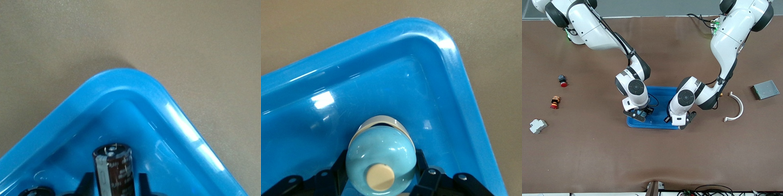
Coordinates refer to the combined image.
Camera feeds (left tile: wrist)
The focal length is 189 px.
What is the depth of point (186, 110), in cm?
15.6
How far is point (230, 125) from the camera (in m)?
0.162
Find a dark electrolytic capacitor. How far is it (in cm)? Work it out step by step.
Location: (114, 177)
Edges: (97, 180), (132, 175)
Size in the image = sqrt((132 - 97)**2 + (180 - 175)**2) = 35 px
True size ~ 2.8 cm
Depth = focal length * true size / size in the image = 189 * 2.8 / 35 = 15.1 cm
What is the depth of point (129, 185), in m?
0.147
